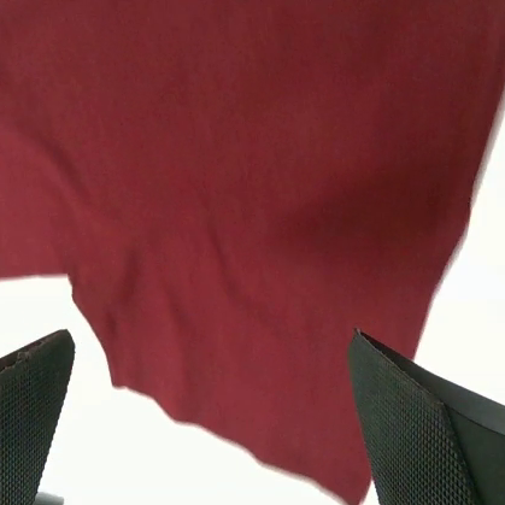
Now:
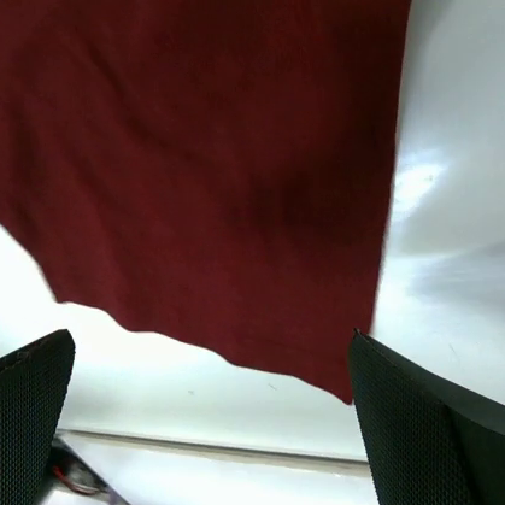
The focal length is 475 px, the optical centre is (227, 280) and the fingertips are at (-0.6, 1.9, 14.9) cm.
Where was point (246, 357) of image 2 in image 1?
[272, 455]
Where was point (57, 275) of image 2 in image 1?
[121, 366]
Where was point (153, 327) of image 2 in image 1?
[197, 419]
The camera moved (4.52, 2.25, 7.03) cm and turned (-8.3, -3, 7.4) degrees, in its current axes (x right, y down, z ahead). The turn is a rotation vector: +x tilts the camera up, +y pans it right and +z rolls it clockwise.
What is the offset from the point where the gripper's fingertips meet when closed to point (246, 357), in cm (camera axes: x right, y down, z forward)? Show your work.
In image 1: (272, 455)
Lens distortion: small
With the camera's turn undone = (272, 455) rotated by (8.3, 3, -7.4) degrees = (312, 373)
Parallax in x = 312 - 246 = 66 px
Pixels from centre = 312 - 227 = 85 px
Depth = (focal length × move right - pixels from centre × move ahead) / parallax = (475 × 4.52 - 85 × 7.03) / 66 = (2147 - 597.55) / 66 = 1549.45 / 66 = 23.5 cm
Right of the camera = (x - centre x) × depth / focal length = (246 - 227) × 23.5 / 475 = 0.9 cm
Down from the camera = (y - centre y) × depth / focal length = (357 - 280) × 23.5 / 475 = 3.8 cm
From the fingertips = (right, down, depth) - fingertips = (0.9, 3.8, 23.5) - (-0.6, 1.9, 14.9) = (1.5, 1.9, 8.6) cm
Between the fingers? no
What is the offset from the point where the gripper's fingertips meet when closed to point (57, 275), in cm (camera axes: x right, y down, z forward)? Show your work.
In image 1: (121, 366)
Lens distortion: small
With the camera's turn undone = (121, 366) rotated by (8.3, 3, -7.4) degrees = (156, 307)
Parallax in x = 156 - 57 = 99 px
Pixels from centre = 156 - 227 = -71 px
Depth = (focal length × move right - pixels from centre × move ahead) / parallax = (475 × 4.52 - (-71) × 7.03) / 99 = (2147 - (-499.13)) / 99 = 2646.13 / 99 = 26.7 cm
Right of the camera = (x - centre x) × depth / focal length = (57 - 227) × 26.7 / 475 = -9.6 cm
Down from the camera = (y - centre y) × depth / focal length = (275 - 280) × 26.7 / 475 = -0.3 cm
From the fingertips = (right, down, depth) - fingertips = (-9.6, -0.3, 26.7) - (-0.6, 1.9, 14.9) = (-9.0, -2.2, 11.8) cm
Between the fingers? no
